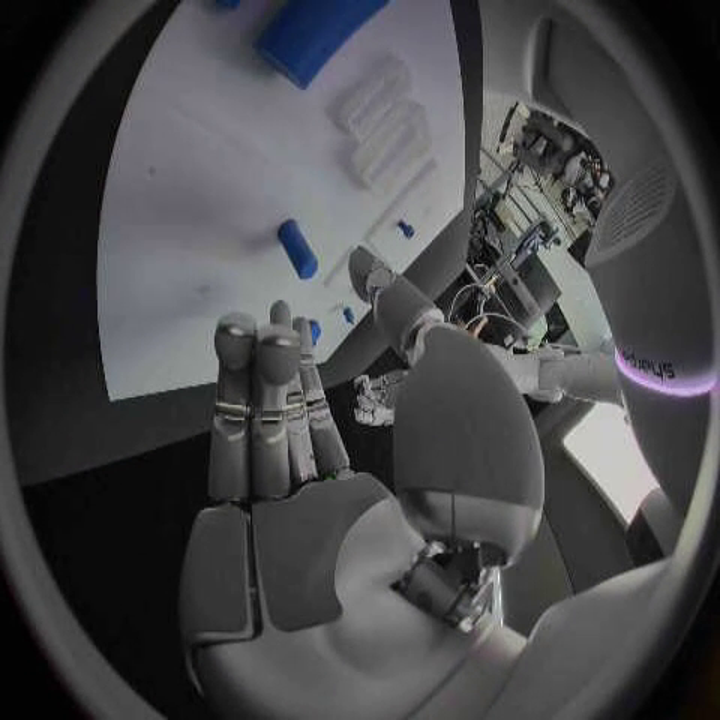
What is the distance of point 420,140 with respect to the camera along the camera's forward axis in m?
0.142

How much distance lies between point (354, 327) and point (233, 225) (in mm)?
332

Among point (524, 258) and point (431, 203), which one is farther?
point (524, 258)

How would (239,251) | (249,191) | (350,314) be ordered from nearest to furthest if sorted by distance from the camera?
(249,191) → (239,251) → (350,314)

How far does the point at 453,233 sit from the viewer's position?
35.8 centimetres

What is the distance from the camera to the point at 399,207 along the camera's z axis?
19.9cm

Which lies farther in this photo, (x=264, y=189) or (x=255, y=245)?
(x=255, y=245)

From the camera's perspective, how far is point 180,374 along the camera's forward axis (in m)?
0.173

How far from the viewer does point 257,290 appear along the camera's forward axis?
0.172 m

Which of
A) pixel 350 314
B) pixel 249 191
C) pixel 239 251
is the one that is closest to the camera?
pixel 249 191

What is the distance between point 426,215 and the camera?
246 millimetres

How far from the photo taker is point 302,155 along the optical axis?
0.107 meters

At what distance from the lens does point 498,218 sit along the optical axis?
1.025m

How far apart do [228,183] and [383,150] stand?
12.7 cm

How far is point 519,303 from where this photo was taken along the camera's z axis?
1.026m

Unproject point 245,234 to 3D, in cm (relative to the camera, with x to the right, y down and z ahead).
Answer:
(-7.9, -7.2, 12.2)

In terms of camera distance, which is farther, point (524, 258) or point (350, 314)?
point (524, 258)

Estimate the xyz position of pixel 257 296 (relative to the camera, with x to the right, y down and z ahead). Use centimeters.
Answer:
(-9.4, -4.9, 17.8)

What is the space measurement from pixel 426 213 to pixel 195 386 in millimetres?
364

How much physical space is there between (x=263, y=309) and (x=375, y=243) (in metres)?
0.147

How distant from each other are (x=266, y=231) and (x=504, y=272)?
138.2 cm

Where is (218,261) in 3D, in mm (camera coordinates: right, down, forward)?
(-99, -57, 120)

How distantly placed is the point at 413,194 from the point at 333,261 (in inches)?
4.41
